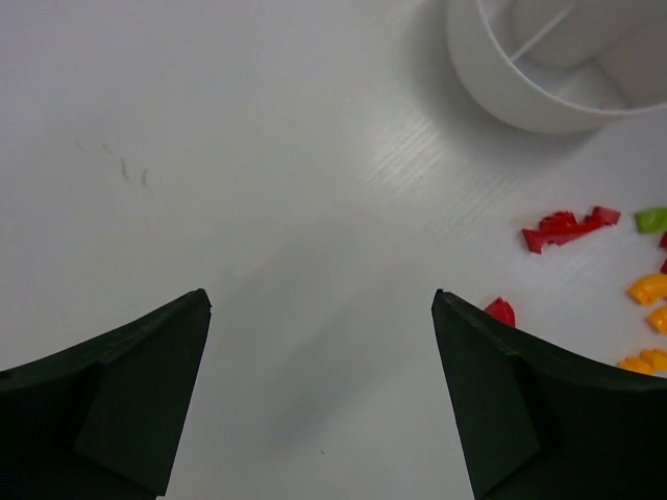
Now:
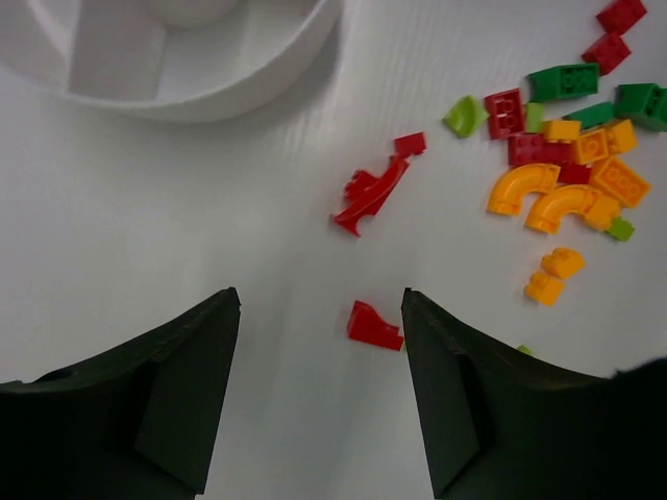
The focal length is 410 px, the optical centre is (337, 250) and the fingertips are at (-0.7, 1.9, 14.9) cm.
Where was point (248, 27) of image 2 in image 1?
[567, 84]
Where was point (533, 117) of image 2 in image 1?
out of view
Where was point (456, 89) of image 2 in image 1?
[654, 199]
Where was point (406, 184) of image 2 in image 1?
[589, 240]
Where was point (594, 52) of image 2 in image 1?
out of view
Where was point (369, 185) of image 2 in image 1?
[570, 223]
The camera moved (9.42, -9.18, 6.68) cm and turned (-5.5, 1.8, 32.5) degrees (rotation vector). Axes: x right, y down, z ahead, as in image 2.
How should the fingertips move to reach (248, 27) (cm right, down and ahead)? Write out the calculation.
In image 1: (567, 84)
Lens distortion: small
Corrected for the turn = (567, 84) rotated by (5.5, -1.8, -32.5) degrees = (423, -60)
Disparity in x = 423 - 248 = 175 px
Pixels from centre = 423 - 337 = 86 px
Depth = (focal length * move right - pixels from centre * move ahead) / disparity = (410 * 9.42 - 86 * 6.68) / 175 = (3862.2 - 574.48) / 175 = 3287.72 / 175 = 18.8 cm
Right of the camera = (x - centre x) * depth / focal length = (248 - 337) * 18.8 / 410 = -4.1 cm
Down from the camera = (y - centre y) * depth / focal length = (27 - 250) * 18.8 / 410 = -10.2 cm
From the fingertips = (right, down, depth) - fingertips = (-4.1, -10.2, 18.8) - (-0.7, 1.9, 14.9) = (-3.4, -12.1, 3.9) cm
Between the fingers? no
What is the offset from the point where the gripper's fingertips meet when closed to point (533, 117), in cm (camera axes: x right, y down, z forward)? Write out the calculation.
In image 1: out of view, so can't triangulate
Depth by eye: about 22.0 cm
Right of the camera = (x - centre x) * depth / focal length = (533 - 337) * 22.0 / 410 = 10.5 cm
Down from the camera = (y - centre y) * depth / focal length = (117 - 250) * 22.0 / 410 = -7.1 cm
From the fingertips = (right, down, depth) - fingertips = (10.5, -7.1, 22.0) - (-0.7, 1.9, 14.9) = (11.2, -9.0, 7.1) cm
Between the fingers? no
